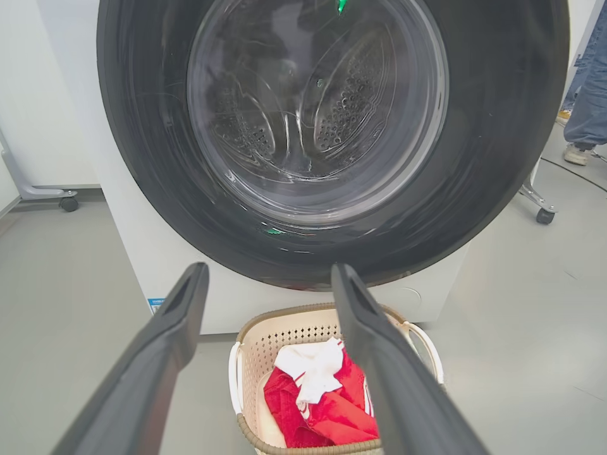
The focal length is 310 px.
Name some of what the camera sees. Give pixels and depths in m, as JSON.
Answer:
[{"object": "castor", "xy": [69, 203], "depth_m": 0.933}]

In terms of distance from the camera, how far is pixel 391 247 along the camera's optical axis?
0.43 meters

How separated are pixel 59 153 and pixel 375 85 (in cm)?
95.3

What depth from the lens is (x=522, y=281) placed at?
0.79m

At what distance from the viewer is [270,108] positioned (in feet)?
1.30

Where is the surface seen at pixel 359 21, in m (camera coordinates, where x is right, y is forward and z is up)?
(0.063, 0.339, 0.230)

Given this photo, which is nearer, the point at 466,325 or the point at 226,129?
the point at 226,129

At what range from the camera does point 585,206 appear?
3.509ft

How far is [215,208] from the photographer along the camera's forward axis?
15.86 inches

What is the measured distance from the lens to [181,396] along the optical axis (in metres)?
0.52

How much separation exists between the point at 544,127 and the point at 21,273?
3.501ft

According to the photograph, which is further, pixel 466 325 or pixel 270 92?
pixel 466 325

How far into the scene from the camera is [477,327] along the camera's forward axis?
2.194 ft

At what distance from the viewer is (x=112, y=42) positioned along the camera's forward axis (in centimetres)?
27.7

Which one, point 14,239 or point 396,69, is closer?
point 396,69

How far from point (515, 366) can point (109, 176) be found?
760mm

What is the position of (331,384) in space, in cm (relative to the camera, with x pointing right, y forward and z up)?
(3.9, 43.4, -21.8)

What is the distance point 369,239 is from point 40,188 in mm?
1082
